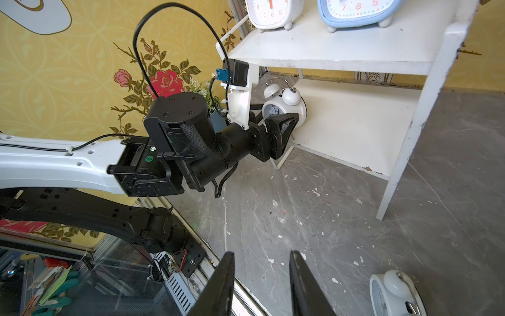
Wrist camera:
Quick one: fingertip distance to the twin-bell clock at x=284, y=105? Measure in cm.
28 centimeters

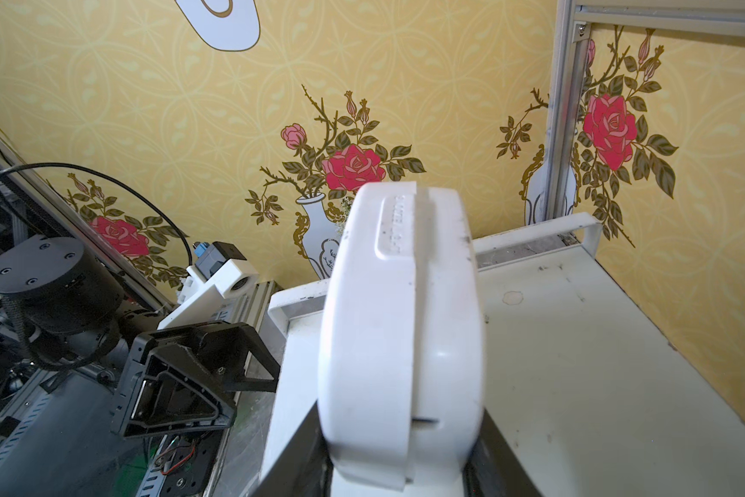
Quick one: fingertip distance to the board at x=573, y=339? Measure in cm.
11 centimeters

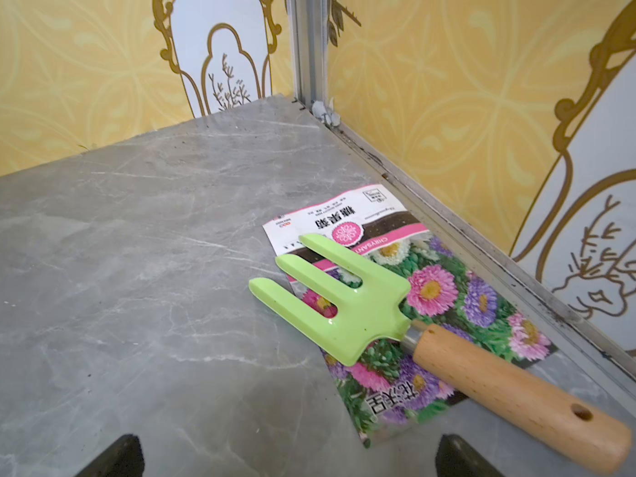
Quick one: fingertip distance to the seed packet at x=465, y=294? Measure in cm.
16 centimeters

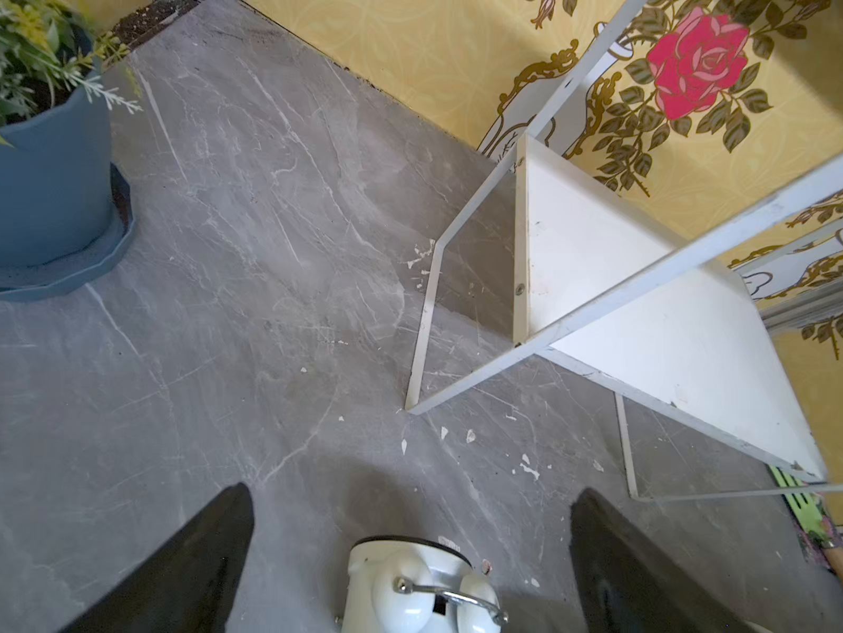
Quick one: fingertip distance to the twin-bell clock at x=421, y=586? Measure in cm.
11 centimeters

